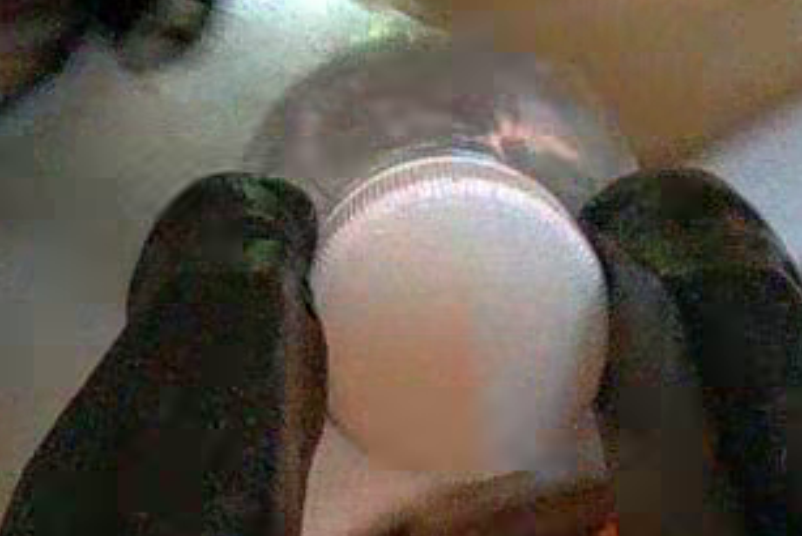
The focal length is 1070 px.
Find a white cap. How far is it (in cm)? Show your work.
Position in the image: (458, 283)
Endpoints: (458, 155), (458, 471)
Apparent size = 471 - 155 = 316 px
True size ≈ 2.8 cm
Depth = focal length × true size / apparent size = 1070 × 2.8 / 316 = 9.5 cm
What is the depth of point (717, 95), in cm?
22.3
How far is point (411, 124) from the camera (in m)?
0.109
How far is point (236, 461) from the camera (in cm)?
6.3
